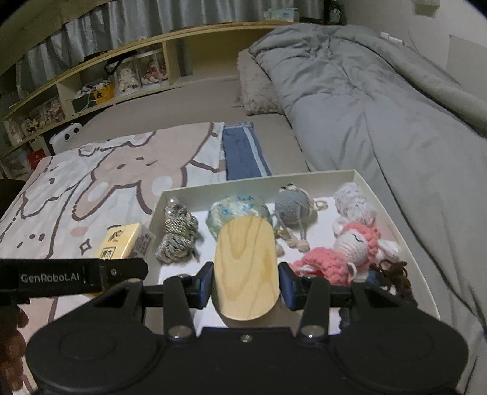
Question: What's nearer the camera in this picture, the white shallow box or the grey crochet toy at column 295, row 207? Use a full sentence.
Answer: In the comparison between the white shallow box and the grey crochet toy at column 295, row 207, the closer to the camera is the grey crochet toy.

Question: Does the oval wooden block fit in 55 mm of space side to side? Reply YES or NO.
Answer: YES.

